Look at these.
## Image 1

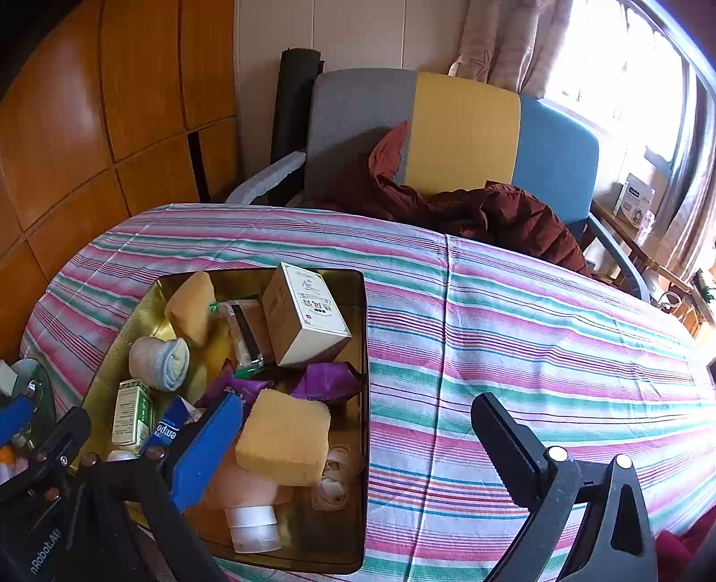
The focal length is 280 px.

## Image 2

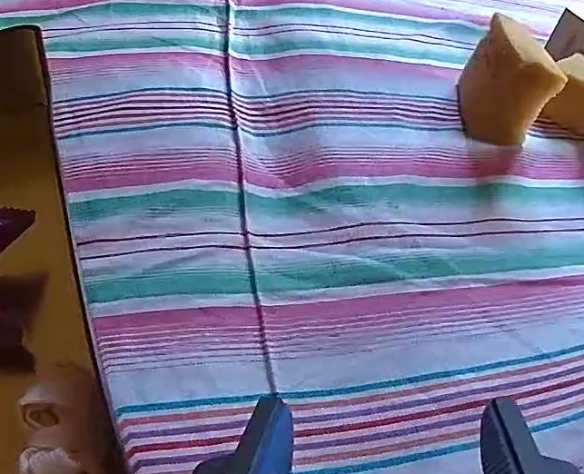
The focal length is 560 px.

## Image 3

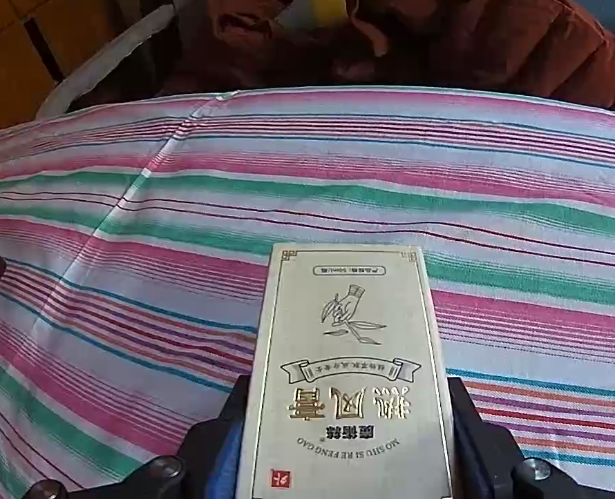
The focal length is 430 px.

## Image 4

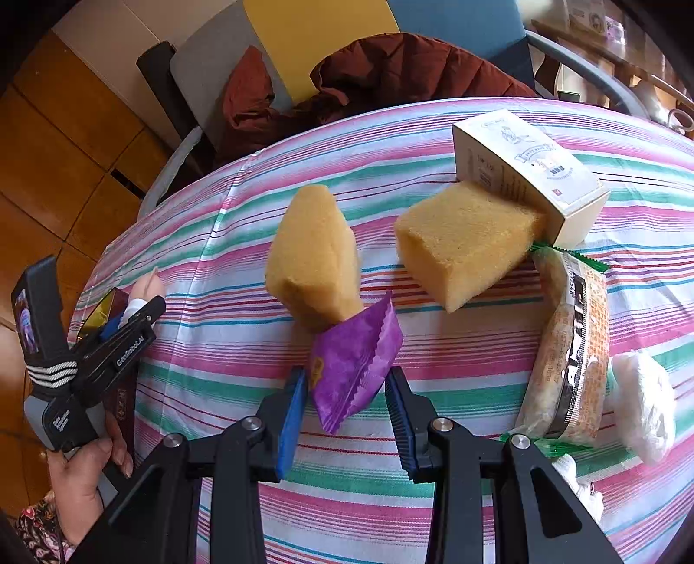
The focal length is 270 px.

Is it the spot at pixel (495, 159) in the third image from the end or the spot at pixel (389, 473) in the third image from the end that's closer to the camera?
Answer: The spot at pixel (389, 473) in the third image from the end.
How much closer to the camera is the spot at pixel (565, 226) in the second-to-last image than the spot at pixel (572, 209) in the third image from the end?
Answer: 9.5 centimeters.
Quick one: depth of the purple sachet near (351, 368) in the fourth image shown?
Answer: 10.0 centimeters.
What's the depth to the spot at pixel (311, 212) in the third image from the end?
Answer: 25.7 centimeters.
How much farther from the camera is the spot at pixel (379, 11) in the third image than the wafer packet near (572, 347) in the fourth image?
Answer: 34.0 centimeters.
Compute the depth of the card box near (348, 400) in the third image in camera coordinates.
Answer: 9.8 centimeters.
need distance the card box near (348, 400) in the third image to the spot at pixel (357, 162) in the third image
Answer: 18.9 centimeters.
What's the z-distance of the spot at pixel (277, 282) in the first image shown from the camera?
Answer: 26.4 centimeters.
